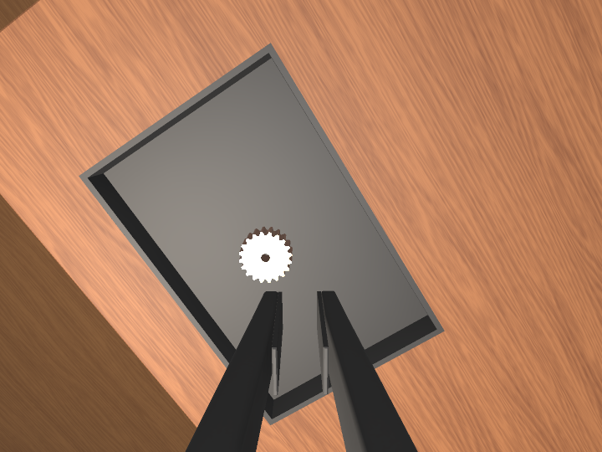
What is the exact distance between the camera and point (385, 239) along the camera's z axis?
313 millimetres

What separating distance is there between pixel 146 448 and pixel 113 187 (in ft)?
4.798

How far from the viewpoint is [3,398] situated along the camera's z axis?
142.1 cm

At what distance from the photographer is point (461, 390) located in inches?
14.89

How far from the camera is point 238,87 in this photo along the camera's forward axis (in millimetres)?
310

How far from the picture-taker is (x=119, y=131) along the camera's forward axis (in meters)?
0.321

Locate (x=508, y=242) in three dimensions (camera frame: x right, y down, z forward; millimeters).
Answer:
(172, 14, 343)

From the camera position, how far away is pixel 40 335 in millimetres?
1359

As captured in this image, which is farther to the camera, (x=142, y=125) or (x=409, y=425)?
(x=409, y=425)

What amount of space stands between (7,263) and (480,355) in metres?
1.424

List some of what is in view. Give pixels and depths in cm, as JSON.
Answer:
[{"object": "gear", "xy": [265, 262], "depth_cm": 32.6}, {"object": "tray", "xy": [242, 187], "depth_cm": 32.9}]

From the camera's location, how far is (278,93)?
1.019 feet

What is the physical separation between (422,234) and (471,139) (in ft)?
0.275

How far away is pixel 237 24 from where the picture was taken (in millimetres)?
302

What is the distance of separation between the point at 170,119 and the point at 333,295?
215 mm

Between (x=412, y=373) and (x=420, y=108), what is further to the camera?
(x=412, y=373)

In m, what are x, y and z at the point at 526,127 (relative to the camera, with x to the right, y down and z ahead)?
(0.174, -0.076, 0.319)
